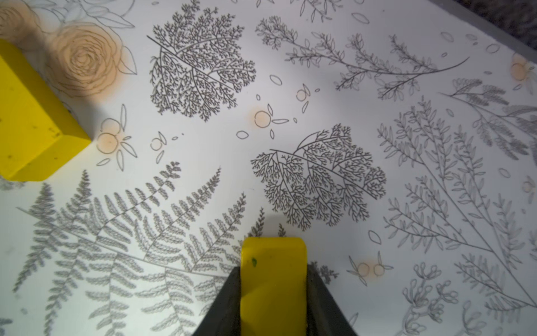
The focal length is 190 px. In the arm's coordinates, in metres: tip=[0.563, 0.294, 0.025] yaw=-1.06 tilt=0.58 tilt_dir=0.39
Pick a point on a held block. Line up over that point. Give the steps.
Held block: pixel (272, 296)
Spot straight below the gripper: (272, 276)
Error right in the picture ≈ -0.001 m
Error up in the picture ≈ 0.000 m
Picture right, in the arm's axes = (cos(yaw), sin(yaw)) = (cos(-1.06), sin(-1.06)) = (0.489, -0.872)
Picture up, in the arm's axes = (-sin(yaw), cos(yaw)) = (0.872, 0.489)
Move = error right × picture right + error up × picture up = -0.001 × (0.489, -0.872) + 0.000 × (0.872, 0.489) = (0.000, 0.001) m
Goal = tip + move = (0.563, 0.294) + (0.000, 0.001) = (0.563, 0.295) m
Length of the move = √(0.000² + 0.001²) = 0.001 m
Lined up already (within 0.02 m)? 0.001 < 0.02, so yes
